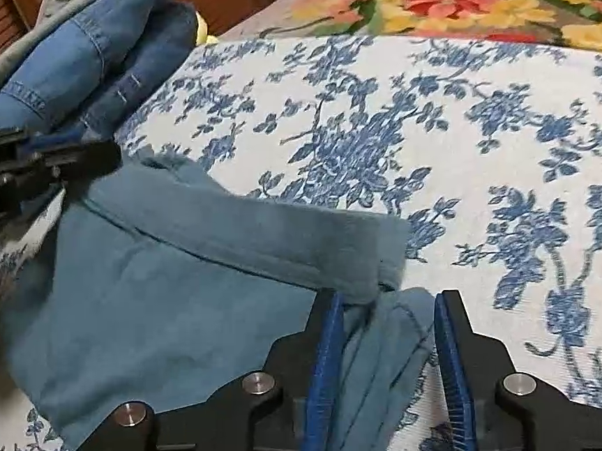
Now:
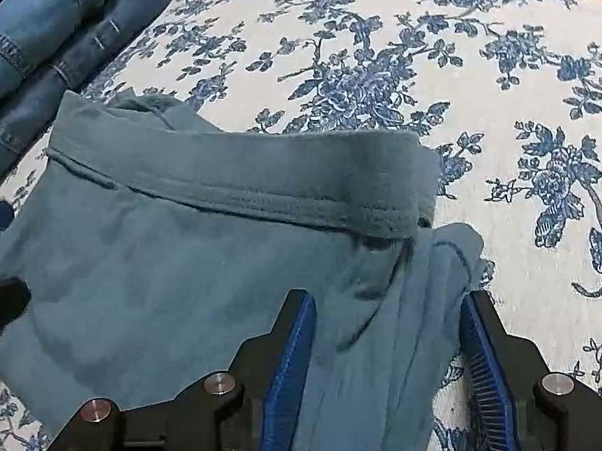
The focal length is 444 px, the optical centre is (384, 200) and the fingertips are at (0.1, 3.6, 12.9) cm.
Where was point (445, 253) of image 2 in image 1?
[398, 316]
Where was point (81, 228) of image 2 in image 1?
[99, 265]
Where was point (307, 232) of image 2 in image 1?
[288, 289]
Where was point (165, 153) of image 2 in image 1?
[174, 206]
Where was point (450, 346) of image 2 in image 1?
[402, 396]
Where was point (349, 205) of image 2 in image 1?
[322, 268]
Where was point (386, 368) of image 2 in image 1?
[339, 414]
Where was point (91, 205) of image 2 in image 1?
[106, 244]
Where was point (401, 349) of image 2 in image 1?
[353, 398]
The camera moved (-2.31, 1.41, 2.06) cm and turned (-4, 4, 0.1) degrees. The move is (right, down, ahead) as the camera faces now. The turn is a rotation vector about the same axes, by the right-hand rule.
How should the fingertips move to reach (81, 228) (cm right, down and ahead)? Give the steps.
Match in image 1: (99, 265)
Lens distortion: too large to triangulate
Depth by eye ~ 16.6 cm
Right of the camera ~ -13.7 cm
Down from the camera ~ 1.3 cm
From the fingertips = (right, down, depth) - fingertips = (-13.7, 1.3, 16.6) - (0.1, 3.6, 12.9) = (-13.8, -2.3, 3.7) cm
Would closing now pinch that exact spot? no
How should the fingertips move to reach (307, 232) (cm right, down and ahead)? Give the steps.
Match in image 1: (288, 289)
Lens distortion: too large to triangulate
Depth by eye ~ 15.5 cm
Right of the camera = (x - centre x) * depth / focal length = (307 - 384) * 15.5 / 444 = -2.7 cm
Down from the camera = (y - centre y) * depth / focal length = (232 - 200) * 15.5 / 444 = 1.1 cm
From the fingertips = (right, down, depth) - fingertips = (-2.7, 1.1, 15.5) - (0.1, 3.6, 12.9) = (-2.8, -2.5, 2.6) cm
Would closing now pinch that exact spot? no
